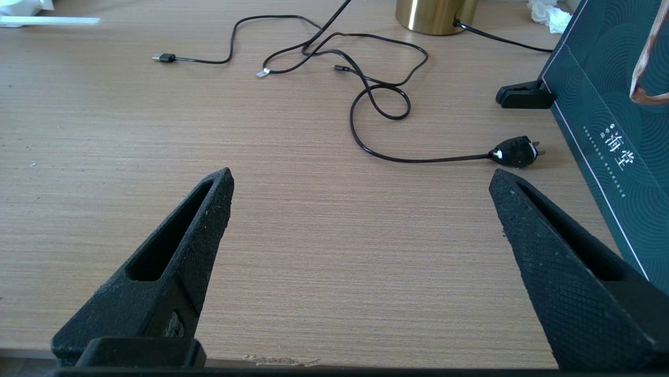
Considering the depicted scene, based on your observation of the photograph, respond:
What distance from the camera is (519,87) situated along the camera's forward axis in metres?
0.384

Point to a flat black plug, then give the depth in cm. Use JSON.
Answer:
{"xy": [515, 152], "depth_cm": 33.5}

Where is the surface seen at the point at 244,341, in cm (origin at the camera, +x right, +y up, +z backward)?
(-6.8, -11.2, -24.7)

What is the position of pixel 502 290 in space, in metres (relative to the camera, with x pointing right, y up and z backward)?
(0.134, -0.082, -0.270)

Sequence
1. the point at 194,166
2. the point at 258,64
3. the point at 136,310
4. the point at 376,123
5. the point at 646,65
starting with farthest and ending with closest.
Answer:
the point at 258,64
the point at 376,123
the point at 194,166
the point at 646,65
the point at 136,310

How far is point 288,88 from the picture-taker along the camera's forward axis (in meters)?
0.416

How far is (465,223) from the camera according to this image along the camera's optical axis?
1.003ft

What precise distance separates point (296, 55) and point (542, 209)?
423mm

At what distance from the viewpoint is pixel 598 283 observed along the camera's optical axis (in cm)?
7.1

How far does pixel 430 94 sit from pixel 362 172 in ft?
0.488

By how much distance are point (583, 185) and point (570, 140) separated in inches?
2.21

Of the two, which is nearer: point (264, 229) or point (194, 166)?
point (264, 229)

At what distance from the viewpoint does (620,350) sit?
6.5cm

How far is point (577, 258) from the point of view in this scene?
0.258ft

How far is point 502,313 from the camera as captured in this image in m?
0.259

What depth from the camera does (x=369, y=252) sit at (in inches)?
11.37

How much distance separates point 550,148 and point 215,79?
1.321 feet

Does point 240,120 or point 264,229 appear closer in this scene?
point 264,229
